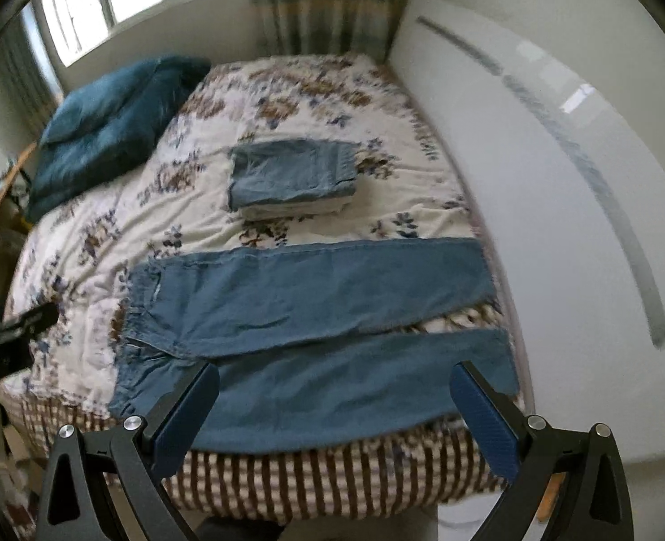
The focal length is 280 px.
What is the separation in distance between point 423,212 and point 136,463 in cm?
54.5

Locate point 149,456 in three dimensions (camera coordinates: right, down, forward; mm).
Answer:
(-58, 57, 57)

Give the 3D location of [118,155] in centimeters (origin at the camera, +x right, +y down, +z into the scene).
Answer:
(-64.5, -35.7, 59.1)

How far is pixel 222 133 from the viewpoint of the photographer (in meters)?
0.634

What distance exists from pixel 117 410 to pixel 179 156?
609mm

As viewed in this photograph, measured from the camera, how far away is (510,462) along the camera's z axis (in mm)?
59

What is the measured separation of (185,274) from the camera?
0.442 meters

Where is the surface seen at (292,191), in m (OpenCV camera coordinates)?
(-0.068, -0.133, 0.452)

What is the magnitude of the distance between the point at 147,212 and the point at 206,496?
577 mm

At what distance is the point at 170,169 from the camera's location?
1.900ft

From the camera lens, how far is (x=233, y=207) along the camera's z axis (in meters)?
0.453

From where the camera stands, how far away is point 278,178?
1.515ft

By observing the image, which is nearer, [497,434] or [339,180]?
[497,434]

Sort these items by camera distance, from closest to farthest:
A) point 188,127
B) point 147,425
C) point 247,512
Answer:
point 147,425 < point 247,512 < point 188,127

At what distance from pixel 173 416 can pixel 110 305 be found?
518 millimetres

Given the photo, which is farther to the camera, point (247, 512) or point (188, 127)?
point (188, 127)

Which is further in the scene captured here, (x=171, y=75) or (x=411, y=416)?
(x=171, y=75)

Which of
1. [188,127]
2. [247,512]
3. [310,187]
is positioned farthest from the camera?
[188,127]

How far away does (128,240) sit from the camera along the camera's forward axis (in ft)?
1.581

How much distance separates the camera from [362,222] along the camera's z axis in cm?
49.5

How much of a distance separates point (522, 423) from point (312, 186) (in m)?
0.447

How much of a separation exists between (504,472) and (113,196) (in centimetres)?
85.4

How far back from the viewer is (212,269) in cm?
44.7
